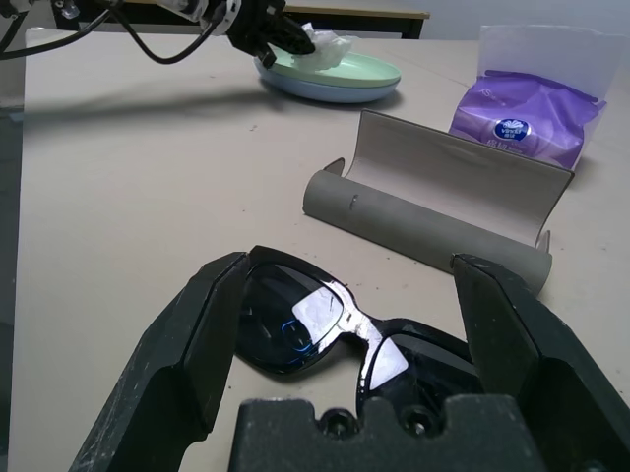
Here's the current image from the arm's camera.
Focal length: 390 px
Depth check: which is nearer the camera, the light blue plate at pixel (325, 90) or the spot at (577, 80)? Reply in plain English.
Of the spot at (577, 80) and the light blue plate at pixel (325, 90), the one nearer the lens is the spot at (577, 80).
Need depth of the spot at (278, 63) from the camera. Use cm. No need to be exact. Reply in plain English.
In this image, the depth of the spot at (278, 63) is roughly 43 centimeters.
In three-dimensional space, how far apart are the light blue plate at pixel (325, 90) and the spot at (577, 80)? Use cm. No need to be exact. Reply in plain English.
The direct distance between the light blue plate at pixel (325, 90) and the spot at (577, 80) works out to 24 centimeters.
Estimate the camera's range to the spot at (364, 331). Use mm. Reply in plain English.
The spot at (364, 331) sits 162 millimeters from the camera.
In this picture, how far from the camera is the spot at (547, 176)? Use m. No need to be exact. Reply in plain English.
Along the camera's viewing axis, the spot at (547, 176) is 0.25 meters out.
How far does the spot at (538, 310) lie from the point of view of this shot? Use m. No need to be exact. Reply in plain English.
The spot at (538, 310) sits 0.09 meters from the camera.
